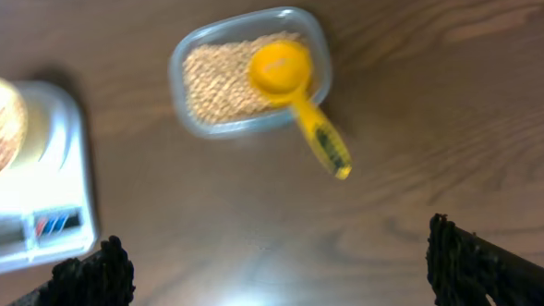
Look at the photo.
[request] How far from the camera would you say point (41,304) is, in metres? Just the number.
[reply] 0.064
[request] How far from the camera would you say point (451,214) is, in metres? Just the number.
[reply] 0.337
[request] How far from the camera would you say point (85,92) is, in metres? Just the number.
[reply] 0.399
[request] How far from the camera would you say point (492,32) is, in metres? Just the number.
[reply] 0.362
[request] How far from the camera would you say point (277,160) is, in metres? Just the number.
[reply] 0.364
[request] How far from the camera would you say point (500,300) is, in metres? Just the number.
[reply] 0.063
